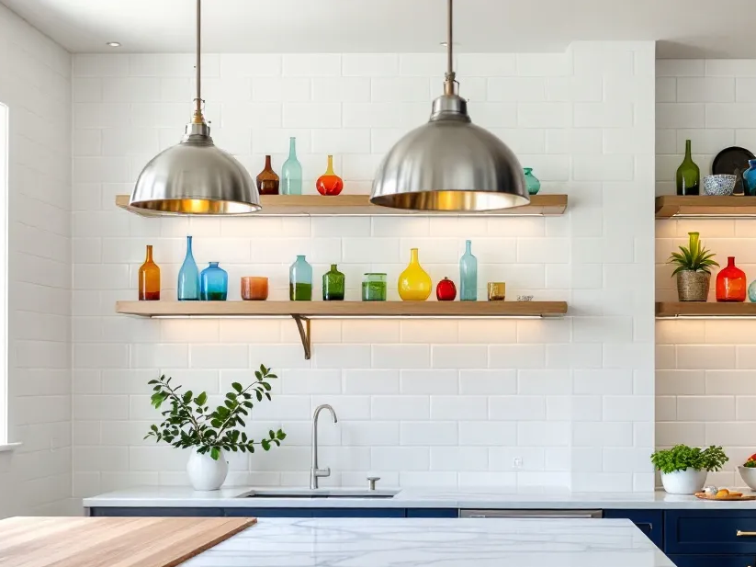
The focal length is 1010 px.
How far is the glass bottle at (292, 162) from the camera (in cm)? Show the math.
Opposite edges: (291, 137), (291, 195)
Physical size ≈ 27.5 cm
Size in the image = 195 - 137 = 58 px
Distance = focal length · physical size / size in the image = 1010 · 27.5 / 58 = 478.9 cm
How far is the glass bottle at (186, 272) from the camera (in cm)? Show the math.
Opposite edges: (188, 236), (188, 300)
Physical size ≈ 30.5 cm
Size in the image = 300 - 236 = 64 px
Distance = focal length · physical size / size in the image = 1010 · 30.5 / 64 = 481.3 cm
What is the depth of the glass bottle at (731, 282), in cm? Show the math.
Opposite edges: (731, 256), (731, 302)
Physical size ≈ 21.6 cm
Size in the image = 302 - 256 = 46 px
Distance = focal length · physical size / size in the image = 1010 · 21.6 / 46 = 474.3 cm
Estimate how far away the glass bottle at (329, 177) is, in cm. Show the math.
Opposite edges: (329, 155), (329, 196)
Physical size ≈ 19.1 cm
Size in the image = 196 - 155 = 41 px
Distance = focal length · physical size / size in the image = 1010 · 19.1 / 41 = 470.5 cm
